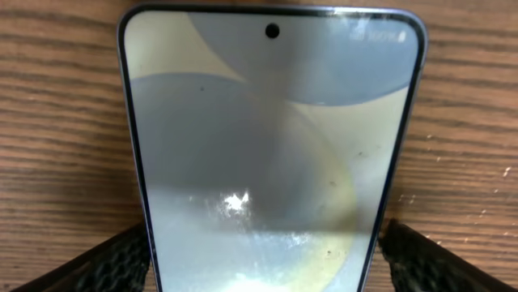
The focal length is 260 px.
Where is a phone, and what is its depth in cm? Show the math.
Position in the image: (270, 89)
Endpoints: (133, 148), (400, 148)
Size in pixels = 400 - 133 = 267 px
Actual size: about 8.2 cm
Depth = focal length * actual size / size in pixels = 260 * 8.2 / 267 = 8.0 cm
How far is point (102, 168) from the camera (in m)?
0.09
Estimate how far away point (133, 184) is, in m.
0.09
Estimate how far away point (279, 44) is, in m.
0.07
